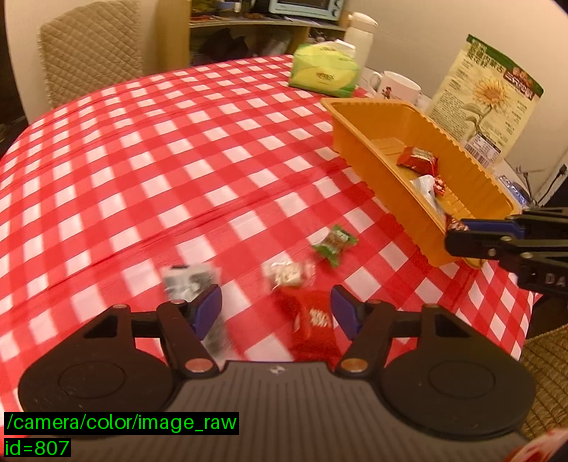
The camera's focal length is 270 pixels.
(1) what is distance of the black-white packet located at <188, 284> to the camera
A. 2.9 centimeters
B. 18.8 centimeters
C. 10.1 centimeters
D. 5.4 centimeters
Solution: B. 18.8 centimeters
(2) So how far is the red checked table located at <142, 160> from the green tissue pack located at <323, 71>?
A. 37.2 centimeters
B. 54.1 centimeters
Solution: A. 37.2 centimeters
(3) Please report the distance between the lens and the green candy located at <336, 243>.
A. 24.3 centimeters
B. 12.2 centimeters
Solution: A. 24.3 centimeters
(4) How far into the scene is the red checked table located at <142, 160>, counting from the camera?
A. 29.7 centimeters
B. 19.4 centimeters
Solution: A. 29.7 centimeters
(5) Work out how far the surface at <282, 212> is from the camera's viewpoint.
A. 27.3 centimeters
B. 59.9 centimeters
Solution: A. 27.3 centimeters
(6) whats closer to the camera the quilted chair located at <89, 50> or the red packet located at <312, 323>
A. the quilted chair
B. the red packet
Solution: B. the red packet
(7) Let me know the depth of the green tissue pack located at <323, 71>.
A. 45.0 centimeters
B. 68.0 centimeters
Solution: A. 45.0 centimeters
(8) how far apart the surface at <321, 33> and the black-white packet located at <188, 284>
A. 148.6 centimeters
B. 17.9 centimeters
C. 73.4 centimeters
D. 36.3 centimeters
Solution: A. 148.6 centimeters
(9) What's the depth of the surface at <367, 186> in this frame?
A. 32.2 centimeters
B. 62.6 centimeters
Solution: A. 32.2 centimeters
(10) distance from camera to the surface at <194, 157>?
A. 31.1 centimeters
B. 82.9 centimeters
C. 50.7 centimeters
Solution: A. 31.1 centimeters
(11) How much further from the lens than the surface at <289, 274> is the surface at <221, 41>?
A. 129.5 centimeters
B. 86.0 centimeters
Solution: B. 86.0 centimeters
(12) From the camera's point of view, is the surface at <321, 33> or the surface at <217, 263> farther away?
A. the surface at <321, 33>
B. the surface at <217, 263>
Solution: A. the surface at <321, 33>
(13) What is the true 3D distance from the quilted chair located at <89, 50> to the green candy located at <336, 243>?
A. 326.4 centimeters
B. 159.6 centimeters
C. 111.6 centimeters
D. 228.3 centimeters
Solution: C. 111.6 centimeters
